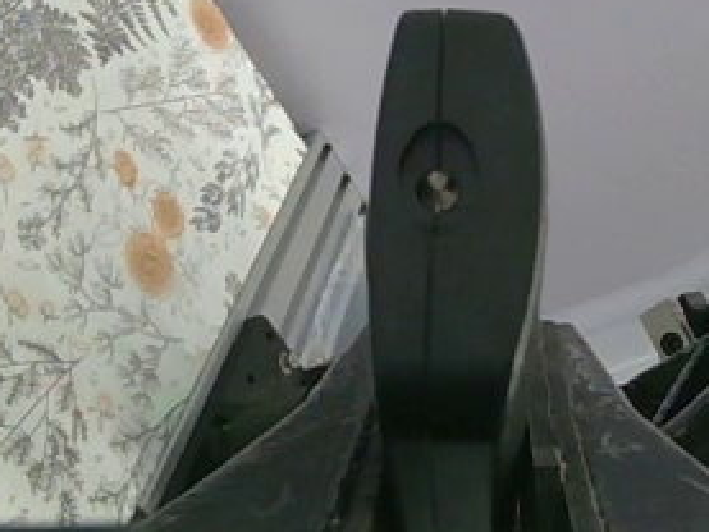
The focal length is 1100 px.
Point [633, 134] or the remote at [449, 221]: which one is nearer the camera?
The remote at [449, 221], I think.
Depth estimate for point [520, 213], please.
It's 8.4 cm away.
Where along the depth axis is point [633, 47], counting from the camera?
77.0 cm or so.
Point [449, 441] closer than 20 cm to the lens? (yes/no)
yes
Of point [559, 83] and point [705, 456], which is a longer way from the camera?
It's point [559, 83].
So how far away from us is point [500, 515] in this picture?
I'd say 10.2 cm.
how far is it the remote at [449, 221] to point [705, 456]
Looks like 12.5 cm.
